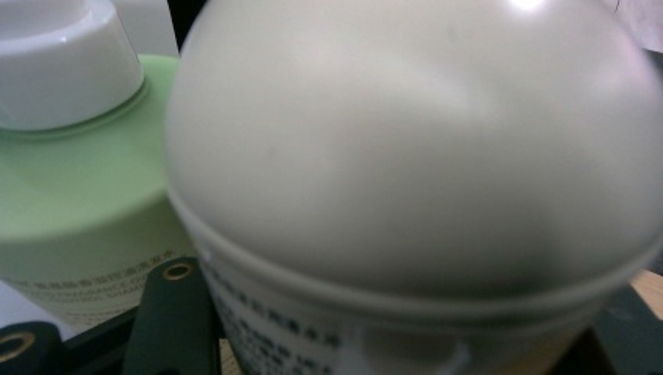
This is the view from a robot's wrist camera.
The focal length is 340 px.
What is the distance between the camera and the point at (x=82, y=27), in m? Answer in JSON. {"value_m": 0.074}
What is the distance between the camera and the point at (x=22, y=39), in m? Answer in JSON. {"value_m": 0.068}
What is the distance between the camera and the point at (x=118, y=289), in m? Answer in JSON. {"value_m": 0.078}
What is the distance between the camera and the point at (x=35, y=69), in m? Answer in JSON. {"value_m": 0.071}
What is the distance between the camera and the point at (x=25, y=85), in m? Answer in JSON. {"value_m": 0.072}
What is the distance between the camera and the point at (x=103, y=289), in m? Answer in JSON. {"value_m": 0.085}
